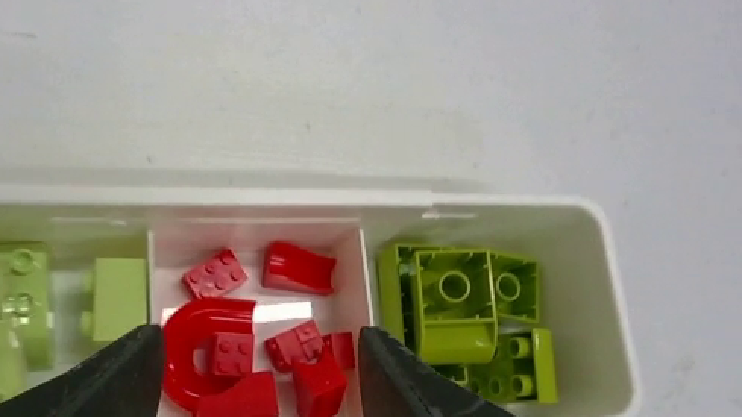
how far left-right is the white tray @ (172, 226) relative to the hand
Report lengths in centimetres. left 3.9
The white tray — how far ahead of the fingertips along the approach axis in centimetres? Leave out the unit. 7.5
